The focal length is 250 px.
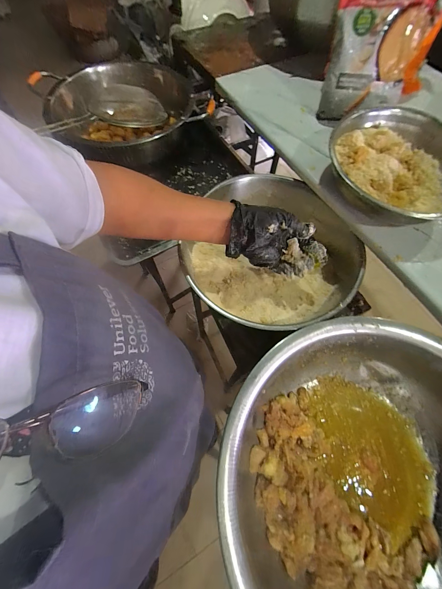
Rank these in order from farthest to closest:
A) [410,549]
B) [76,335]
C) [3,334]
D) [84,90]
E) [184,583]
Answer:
1. [184,583]
2. [84,90]
3. [410,549]
4. [76,335]
5. [3,334]

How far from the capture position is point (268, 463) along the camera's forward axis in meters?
0.362

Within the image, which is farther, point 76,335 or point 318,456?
point 318,456

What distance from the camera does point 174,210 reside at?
33.3 centimetres

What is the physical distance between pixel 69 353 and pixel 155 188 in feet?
0.824

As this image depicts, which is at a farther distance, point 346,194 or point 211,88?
point 211,88

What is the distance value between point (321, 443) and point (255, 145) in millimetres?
1231

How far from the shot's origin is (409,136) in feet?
1.472

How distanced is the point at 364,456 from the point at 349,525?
0.094m

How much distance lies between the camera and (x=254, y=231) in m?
0.350

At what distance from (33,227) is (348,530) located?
20.10 inches

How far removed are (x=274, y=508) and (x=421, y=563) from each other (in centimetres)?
20.8

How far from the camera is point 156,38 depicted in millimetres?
933

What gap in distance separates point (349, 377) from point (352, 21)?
2.026ft

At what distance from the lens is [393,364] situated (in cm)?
40.7

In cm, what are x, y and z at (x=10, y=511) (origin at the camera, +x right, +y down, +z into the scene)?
(-10.0, 10.3, 11.7)

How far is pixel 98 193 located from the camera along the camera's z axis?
0.920ft

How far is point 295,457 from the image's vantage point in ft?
1.219

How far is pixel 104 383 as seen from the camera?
0.529 ft

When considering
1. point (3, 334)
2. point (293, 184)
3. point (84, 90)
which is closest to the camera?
point (3, 334)

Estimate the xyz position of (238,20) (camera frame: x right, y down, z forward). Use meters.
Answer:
(0.054, -0.842, 0.756)

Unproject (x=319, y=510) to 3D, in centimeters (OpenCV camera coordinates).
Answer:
(14.0, 30.9, 35.1)

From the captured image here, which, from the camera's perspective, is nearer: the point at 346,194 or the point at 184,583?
the point at 346,194
